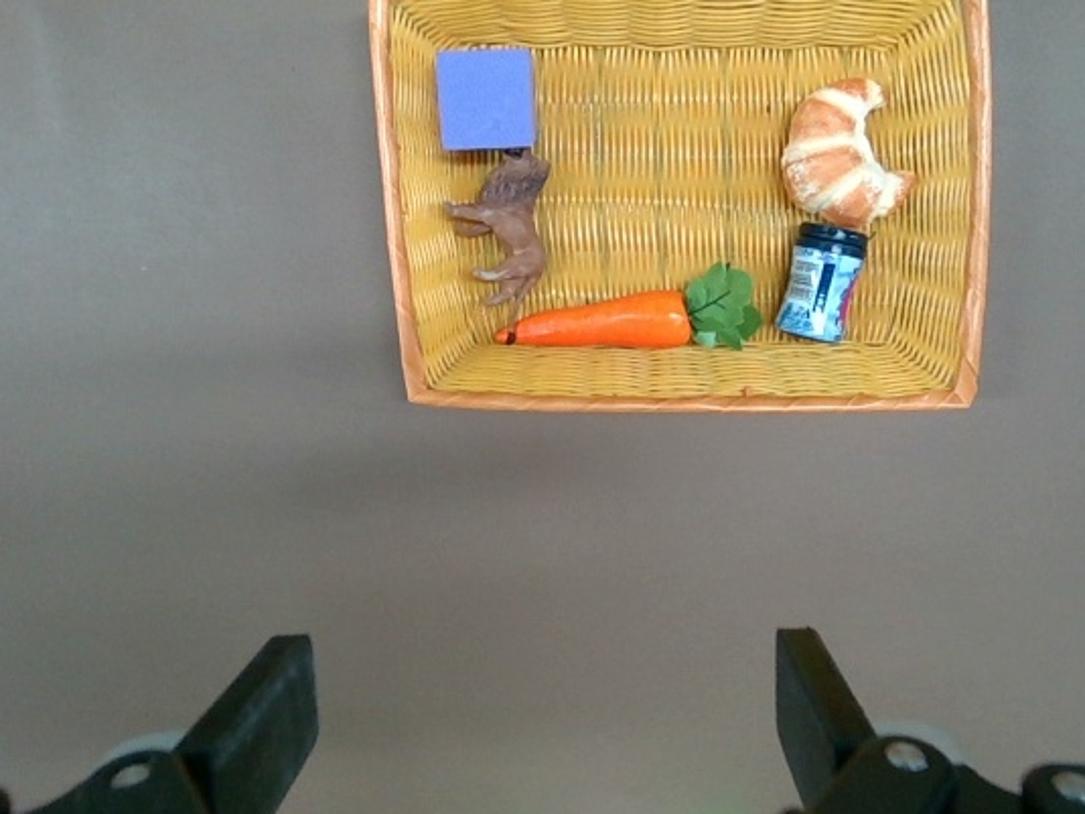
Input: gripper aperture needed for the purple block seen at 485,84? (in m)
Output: 0.060 metres
